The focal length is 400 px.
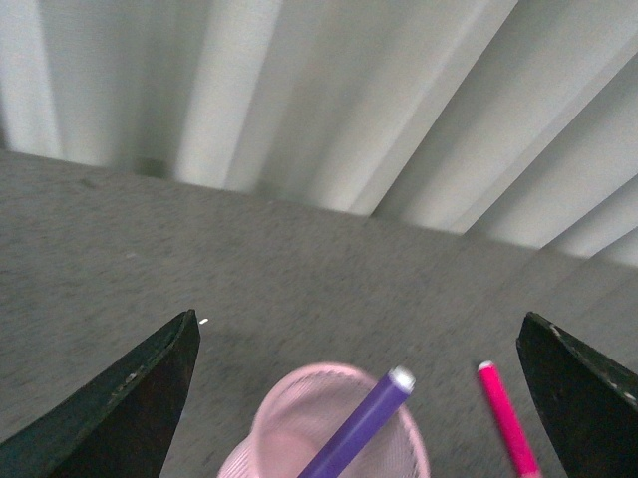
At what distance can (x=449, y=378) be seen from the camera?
0.379m

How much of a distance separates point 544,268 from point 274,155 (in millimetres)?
452

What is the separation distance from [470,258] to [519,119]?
19.1 centimetres

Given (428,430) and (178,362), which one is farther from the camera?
(428,430)

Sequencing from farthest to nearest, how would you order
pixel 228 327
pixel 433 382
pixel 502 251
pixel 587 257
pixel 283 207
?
1. pixel 587 257
2. pixel 502 251
3. pixel 283 207
4. pixel 433 382
5. pixel 228 327

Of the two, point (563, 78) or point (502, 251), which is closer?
point (563, 78)

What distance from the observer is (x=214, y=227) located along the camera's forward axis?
38.5 centimetres

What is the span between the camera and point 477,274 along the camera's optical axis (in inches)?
20.56

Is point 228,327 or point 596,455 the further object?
point 228,327

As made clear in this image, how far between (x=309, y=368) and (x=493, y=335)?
326mm

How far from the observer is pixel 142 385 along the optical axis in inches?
2.86

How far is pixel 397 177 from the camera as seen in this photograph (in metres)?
0.505

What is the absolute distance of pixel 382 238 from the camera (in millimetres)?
486

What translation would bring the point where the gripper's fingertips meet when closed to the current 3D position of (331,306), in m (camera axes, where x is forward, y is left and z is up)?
(0.278, -0.003, -0.037)

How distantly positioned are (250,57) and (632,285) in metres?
0.762

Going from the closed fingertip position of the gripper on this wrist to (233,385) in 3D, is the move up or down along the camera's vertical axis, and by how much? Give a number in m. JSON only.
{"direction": "down", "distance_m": 0.081}

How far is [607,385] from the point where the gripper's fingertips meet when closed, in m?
0.053

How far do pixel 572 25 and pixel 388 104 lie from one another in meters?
0.178

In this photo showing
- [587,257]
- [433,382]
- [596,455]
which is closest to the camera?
[596,455]

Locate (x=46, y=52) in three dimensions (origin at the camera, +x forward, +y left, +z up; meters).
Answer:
(0.283, 0.195, 0.138)

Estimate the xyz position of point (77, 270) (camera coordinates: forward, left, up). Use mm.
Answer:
(299, 183, -20)

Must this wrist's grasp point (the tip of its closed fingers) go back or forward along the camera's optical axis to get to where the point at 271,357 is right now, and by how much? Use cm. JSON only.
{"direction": "forward", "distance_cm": 21.5}

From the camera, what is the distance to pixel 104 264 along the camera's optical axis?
311mm

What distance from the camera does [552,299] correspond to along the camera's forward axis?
56.1 cm

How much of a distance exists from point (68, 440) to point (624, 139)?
611 mm

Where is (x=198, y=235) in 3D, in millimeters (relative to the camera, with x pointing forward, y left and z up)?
(370, 111, 8)

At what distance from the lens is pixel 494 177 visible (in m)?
0.476
